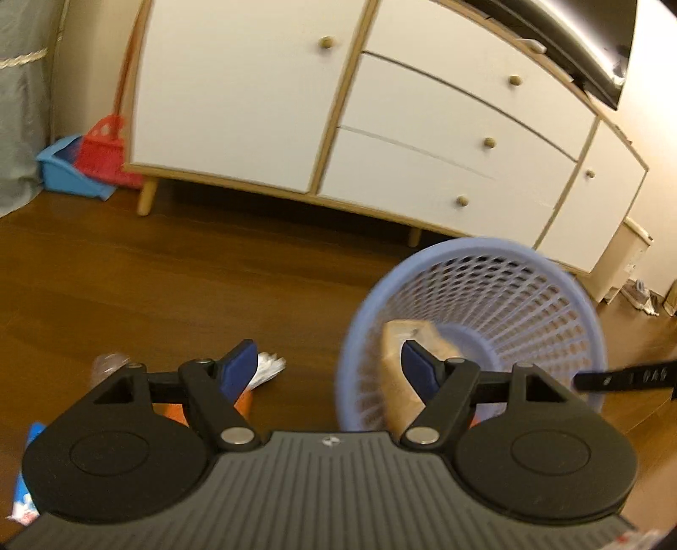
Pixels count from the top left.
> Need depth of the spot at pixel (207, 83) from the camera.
around 44cm
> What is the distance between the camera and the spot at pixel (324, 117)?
around 50cm
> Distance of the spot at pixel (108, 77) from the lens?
around 60cm
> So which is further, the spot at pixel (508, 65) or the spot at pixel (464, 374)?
the spot at pixel (508, 65)
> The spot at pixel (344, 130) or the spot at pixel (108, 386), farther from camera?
the spot at pixel (344, 130)
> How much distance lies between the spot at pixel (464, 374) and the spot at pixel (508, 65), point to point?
around 63cm
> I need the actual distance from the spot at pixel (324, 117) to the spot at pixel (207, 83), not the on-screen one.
around 21cm
